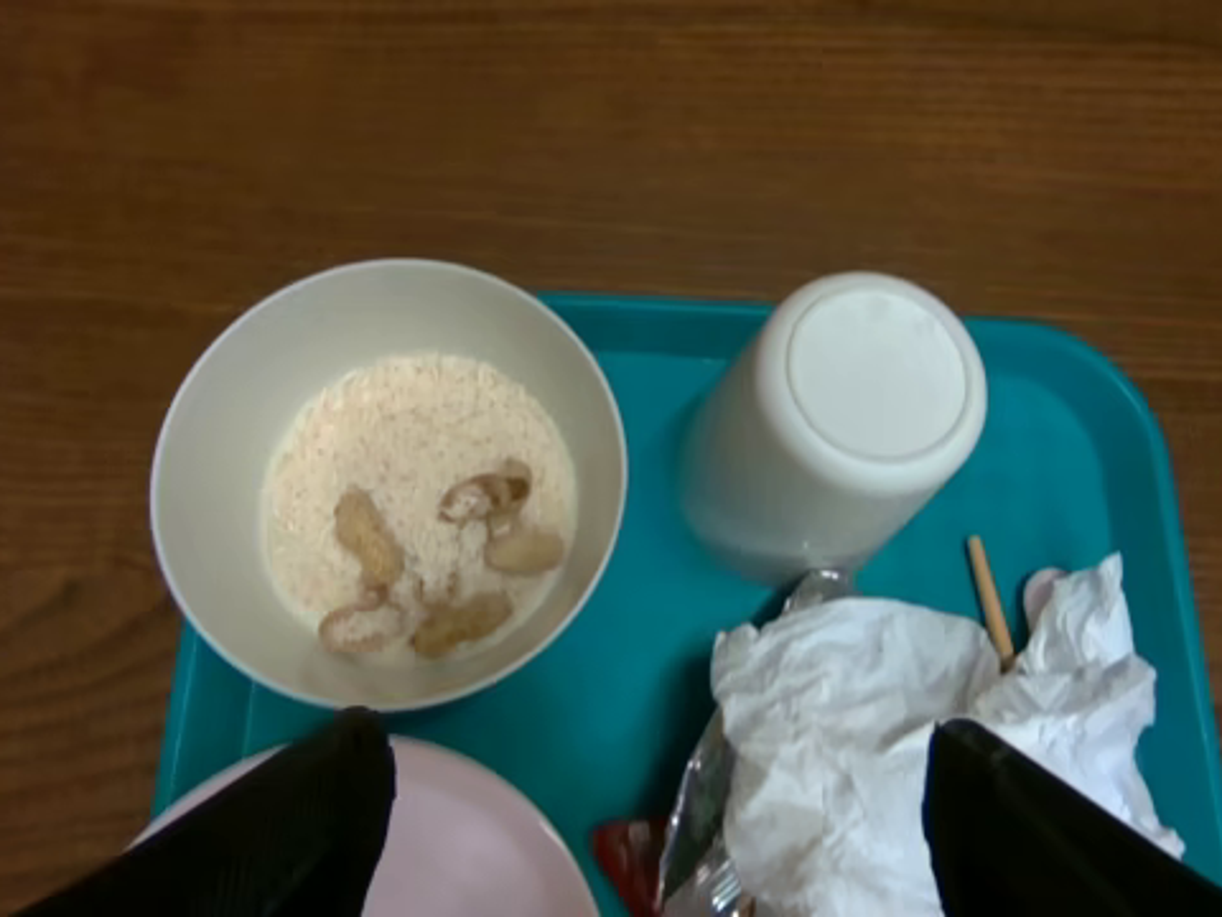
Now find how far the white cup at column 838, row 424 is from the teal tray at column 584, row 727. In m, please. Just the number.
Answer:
0.121
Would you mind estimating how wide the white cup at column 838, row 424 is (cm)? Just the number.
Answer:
5.7
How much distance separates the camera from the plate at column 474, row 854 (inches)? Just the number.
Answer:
8.4
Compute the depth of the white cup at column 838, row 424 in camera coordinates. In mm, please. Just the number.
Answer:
190
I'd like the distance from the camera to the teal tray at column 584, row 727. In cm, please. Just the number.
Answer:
24.4
